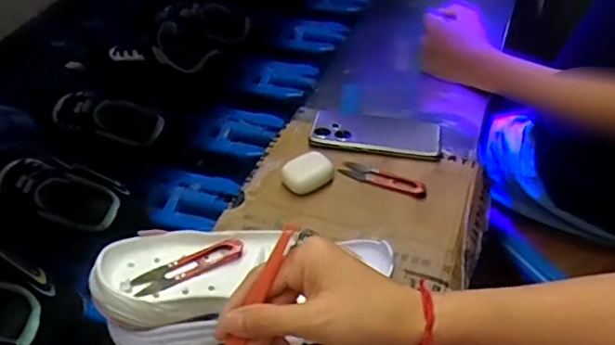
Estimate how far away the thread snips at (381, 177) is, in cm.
67.5
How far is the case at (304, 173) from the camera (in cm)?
66.7
